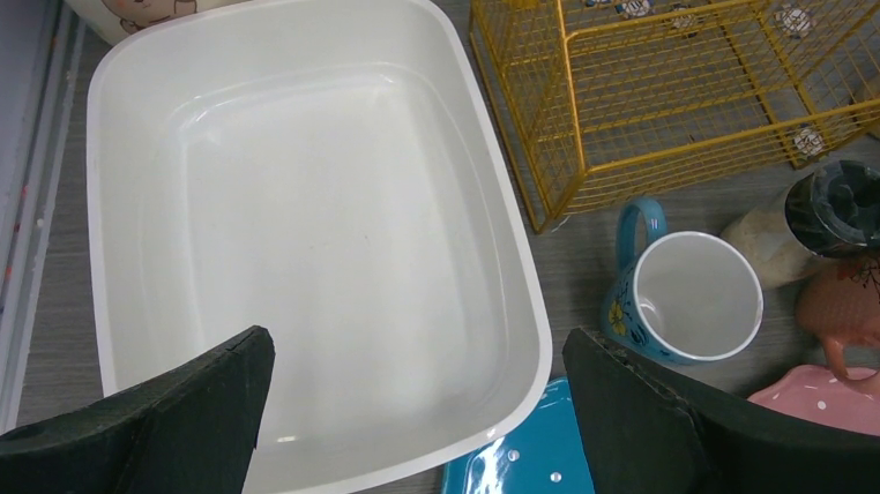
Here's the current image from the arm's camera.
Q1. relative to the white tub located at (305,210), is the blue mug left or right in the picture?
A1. right

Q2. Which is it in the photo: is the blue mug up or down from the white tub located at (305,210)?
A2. down

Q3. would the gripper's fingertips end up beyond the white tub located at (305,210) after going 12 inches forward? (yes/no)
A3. yes

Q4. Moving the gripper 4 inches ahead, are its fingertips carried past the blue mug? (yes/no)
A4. no

